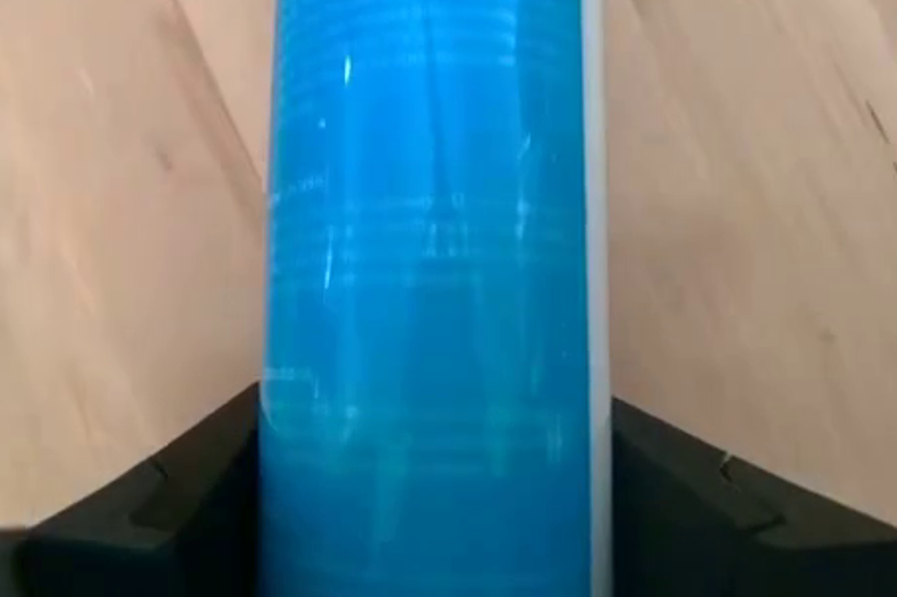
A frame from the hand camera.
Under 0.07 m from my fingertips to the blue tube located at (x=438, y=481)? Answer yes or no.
yes
